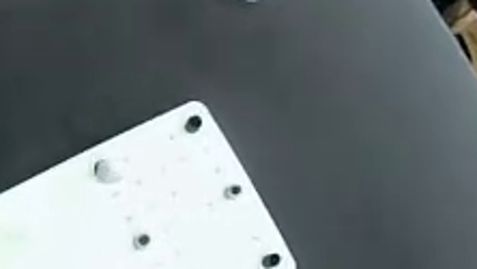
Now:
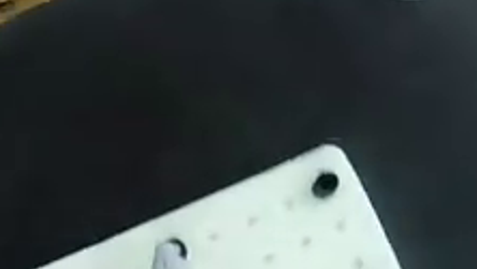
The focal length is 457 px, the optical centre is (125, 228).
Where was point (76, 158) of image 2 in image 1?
[25, 112]
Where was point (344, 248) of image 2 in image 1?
[209, 162]
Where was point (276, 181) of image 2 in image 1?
[162, 123]
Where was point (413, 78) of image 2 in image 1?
[250, 56]
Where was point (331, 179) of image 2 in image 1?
[197, 120]
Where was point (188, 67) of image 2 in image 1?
[98, 50]
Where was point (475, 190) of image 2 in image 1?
[293, 125]
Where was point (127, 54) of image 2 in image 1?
[55, 40]
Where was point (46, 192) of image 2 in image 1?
[6, 137]
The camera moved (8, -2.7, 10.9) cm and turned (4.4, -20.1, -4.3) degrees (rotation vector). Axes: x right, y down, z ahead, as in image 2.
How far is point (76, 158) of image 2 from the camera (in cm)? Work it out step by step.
In image 1: (25, 112)
Lens distortion: too large to triangulate
Depth by eye: about 25.2 cm
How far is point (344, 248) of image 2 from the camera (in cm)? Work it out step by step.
In image 1: (209, 162)
Lens distortion: too large to triangulate
Depth by eye: about 20.0 cm
